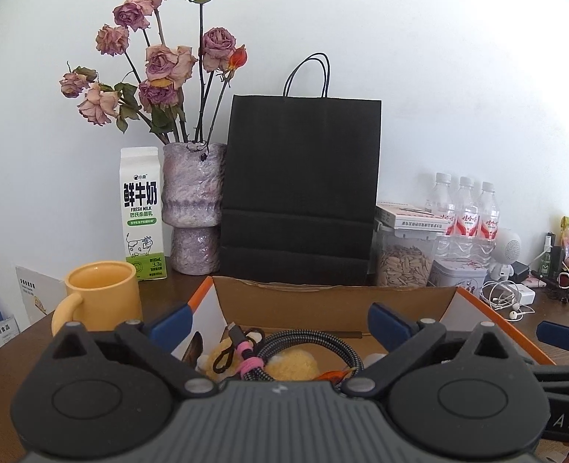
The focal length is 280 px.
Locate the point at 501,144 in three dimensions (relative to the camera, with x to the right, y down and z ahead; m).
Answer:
(0.515, -0.209, 0.481)

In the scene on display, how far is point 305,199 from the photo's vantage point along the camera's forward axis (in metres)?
0.444

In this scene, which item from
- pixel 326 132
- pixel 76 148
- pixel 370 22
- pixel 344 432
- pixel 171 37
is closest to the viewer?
pixel 344 432

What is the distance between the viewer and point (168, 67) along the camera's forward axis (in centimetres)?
32.4

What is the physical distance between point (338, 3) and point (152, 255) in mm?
661

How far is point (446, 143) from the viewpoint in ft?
1.638

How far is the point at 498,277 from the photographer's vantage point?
0.489m

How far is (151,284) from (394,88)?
0.608m

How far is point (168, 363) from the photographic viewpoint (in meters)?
0.066

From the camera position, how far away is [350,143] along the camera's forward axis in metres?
0.416

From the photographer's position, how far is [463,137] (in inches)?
19.34

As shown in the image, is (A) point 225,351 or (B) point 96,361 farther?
(A) point 225,351

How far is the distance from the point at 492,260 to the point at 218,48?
683mm

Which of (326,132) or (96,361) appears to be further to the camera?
(326,132)

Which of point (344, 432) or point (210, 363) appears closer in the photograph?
point (344, 432)

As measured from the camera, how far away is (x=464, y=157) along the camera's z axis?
0.500 meters

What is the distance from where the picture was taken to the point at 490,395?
43 millimetres

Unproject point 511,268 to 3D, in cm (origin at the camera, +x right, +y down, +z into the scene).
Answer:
(54.2, 8.4, 48.7)

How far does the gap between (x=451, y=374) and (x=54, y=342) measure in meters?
0.121

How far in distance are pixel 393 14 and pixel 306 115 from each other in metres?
0.375

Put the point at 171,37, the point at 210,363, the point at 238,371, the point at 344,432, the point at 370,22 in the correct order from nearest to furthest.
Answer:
the point at 344,432, the point at 238,371, the point at 210,363, the point at 370,22, the point at 171,37

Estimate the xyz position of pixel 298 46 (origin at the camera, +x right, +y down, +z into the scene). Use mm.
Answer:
(31, -391, 490)

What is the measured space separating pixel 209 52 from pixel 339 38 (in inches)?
12.14
